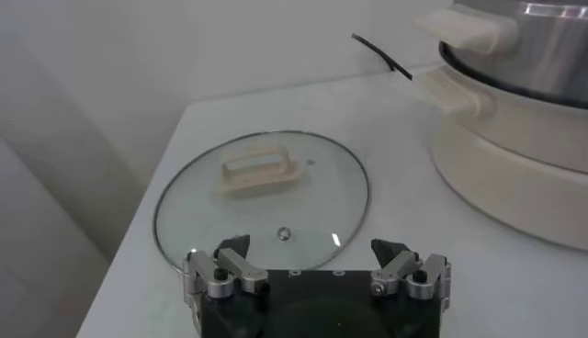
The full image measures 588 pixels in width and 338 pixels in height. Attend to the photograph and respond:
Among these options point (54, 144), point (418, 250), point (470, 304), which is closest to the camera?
point (470, 304)

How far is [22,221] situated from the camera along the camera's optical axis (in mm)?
537

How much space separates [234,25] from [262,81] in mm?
120

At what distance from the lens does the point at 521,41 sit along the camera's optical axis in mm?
226

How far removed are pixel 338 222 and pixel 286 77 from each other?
0.398 m

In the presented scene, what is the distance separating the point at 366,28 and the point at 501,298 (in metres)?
0.515

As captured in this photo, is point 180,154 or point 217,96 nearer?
point 180,154

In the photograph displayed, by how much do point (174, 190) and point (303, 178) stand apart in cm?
18.3

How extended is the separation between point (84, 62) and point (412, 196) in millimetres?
633

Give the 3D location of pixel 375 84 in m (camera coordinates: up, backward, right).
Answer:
(0.175, -0.611, 0.161)

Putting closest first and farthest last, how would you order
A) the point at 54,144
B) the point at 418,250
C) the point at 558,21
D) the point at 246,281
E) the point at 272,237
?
the point at 246,281, the point at 558,21, the point at 418,250, the point at 272,237, the point at 54,144

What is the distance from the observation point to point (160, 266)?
13.12 inches

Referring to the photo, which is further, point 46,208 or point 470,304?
point 46,208

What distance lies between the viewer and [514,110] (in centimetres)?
24.8

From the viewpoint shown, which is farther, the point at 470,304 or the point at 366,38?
the point at 366,38

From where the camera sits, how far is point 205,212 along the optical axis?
0.380 metres

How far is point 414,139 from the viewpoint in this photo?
450 mm

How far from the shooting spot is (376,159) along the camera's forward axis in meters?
0.426

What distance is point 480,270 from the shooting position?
28.0cm

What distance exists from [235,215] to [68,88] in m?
0.500

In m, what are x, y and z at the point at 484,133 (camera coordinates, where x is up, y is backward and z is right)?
(0.035, -0.283, 0.178)

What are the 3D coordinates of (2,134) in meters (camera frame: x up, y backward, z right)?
(0.076, -0.640, -0.627)

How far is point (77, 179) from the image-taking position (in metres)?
0.737
